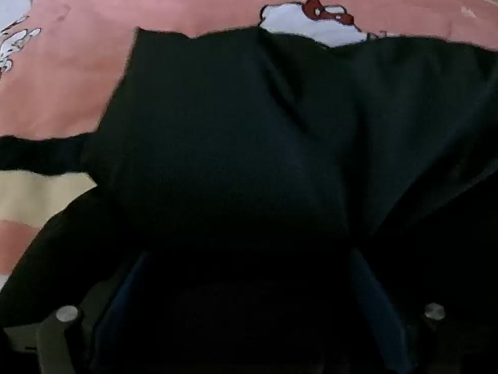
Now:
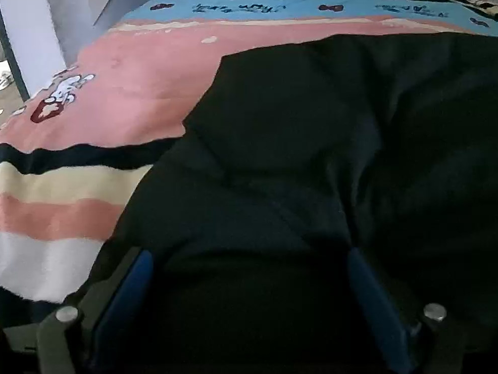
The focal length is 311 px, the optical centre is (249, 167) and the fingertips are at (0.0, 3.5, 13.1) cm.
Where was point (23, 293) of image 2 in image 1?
out of view
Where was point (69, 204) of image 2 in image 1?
out of view
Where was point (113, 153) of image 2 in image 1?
[37, 150]
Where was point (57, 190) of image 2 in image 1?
out of view
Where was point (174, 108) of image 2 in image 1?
[103, 87]
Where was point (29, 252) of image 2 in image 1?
out of view
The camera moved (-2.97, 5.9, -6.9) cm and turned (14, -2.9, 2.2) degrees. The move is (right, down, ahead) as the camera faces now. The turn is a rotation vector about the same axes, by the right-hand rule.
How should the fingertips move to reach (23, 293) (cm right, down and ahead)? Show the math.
Match in image 1: out of view, so can't triangulate
Depth ~ 16.4 cm
Right of the camera ~ -16.1 cm
Down from the camera ~ 9.0 cm
From the fingertips = (right, down, depth) - fingertips = (-16.1, 9.0, 16.4) - (0.0, 3.5, 13.1) = (-16.1, 5.5, 3.3) cm
Between the fingers? no
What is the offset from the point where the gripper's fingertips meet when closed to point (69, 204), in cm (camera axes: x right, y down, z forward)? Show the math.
Match in image 1: out of view, so can't triangulate
Depth ~ 22.6 cm
Right of the camera ~ -15.0 cm
Down from the camera ~ 3.1 cm
From the fingertips = (right, down, depth) - fingertips = (-15.0, 3.1, 22.6) - (0.0, 3.5, 13.1) = (-15.0, -0.4, 9.5) cm
Between the fingers? no
